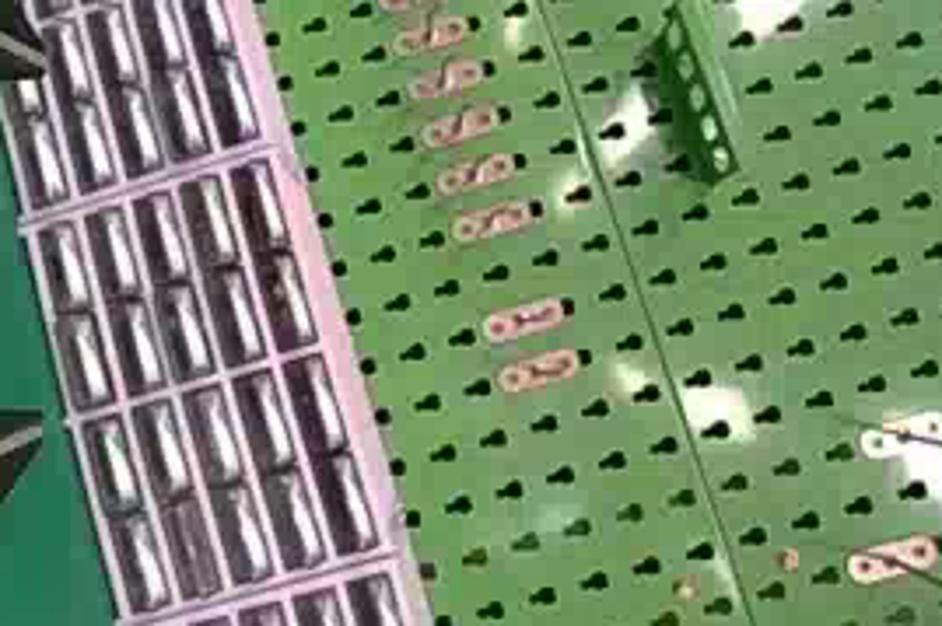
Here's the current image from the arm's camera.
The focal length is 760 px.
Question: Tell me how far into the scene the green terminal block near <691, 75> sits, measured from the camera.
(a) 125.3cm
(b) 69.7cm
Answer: b

